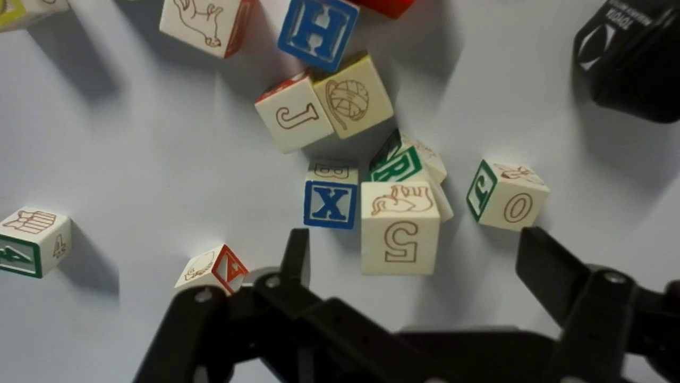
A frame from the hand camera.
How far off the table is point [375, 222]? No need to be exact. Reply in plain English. Its height is 9 centimeters.
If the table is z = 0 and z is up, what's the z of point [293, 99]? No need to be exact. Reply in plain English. Its height is 3 centimeters.
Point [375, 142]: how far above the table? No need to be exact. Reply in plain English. It's 0 centimeters up.
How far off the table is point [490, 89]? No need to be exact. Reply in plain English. Its height is 0 centimeters.
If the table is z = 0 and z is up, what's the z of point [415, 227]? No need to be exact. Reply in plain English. Its height is 9 centimeters.
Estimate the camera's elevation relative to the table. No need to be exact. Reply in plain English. It's 21 centimeters up.
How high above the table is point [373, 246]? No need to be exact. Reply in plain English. Its height is 9 centimeters.
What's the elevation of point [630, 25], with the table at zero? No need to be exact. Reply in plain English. Its height is 3 centimeters.
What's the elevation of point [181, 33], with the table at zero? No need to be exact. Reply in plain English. It's 3 centimeters up.
